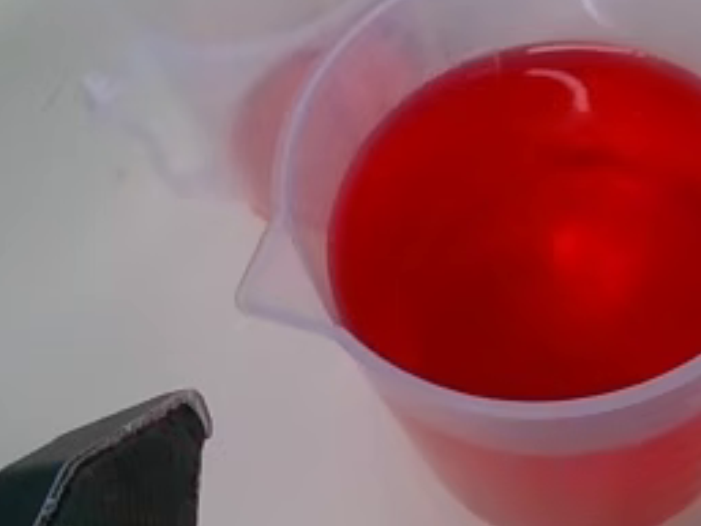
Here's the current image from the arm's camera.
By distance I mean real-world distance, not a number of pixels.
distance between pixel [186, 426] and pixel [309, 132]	10.1 centimeters
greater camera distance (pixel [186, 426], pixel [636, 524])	pixel [636, 524]
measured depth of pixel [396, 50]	20.5 centimeters
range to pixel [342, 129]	20.4 centimeters
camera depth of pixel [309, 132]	19.6 centimeters
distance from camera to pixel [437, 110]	20.9 centimeters
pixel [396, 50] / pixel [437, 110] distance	1.4 centimeters
